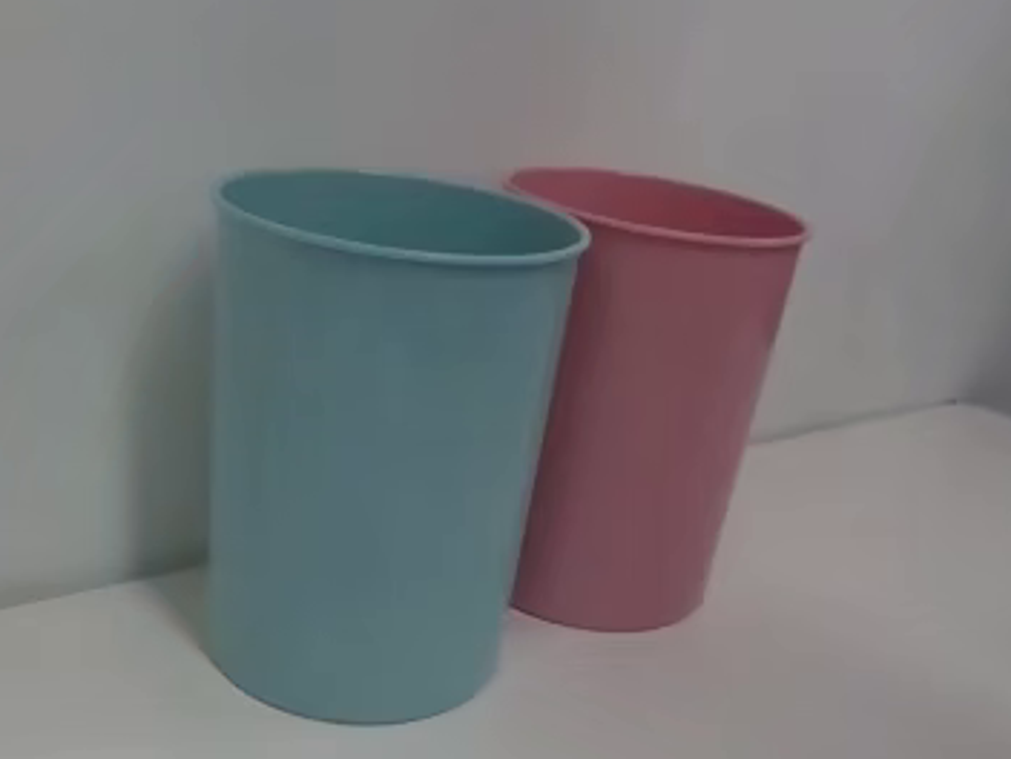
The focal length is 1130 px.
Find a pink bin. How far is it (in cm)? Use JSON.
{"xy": [647, 392], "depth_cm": 55.6}
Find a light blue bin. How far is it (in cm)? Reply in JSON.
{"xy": [386, 432], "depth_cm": 44.7}
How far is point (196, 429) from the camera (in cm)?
59.4
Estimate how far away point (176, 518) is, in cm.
60.8
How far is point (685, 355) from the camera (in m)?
0.55
